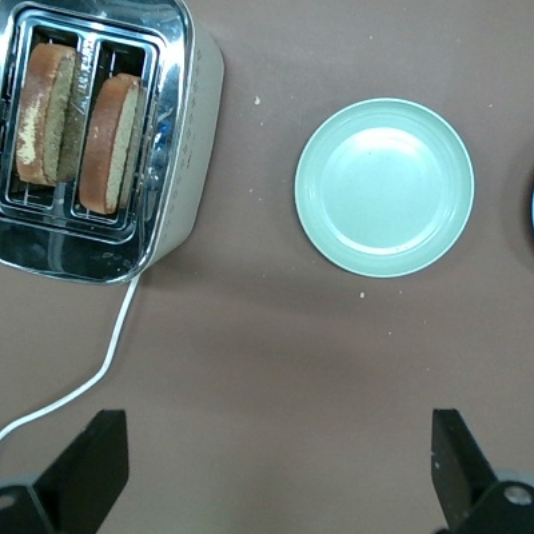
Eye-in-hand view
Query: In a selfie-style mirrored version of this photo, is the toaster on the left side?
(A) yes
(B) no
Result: (B)
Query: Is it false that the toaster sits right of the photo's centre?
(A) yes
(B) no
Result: (A)
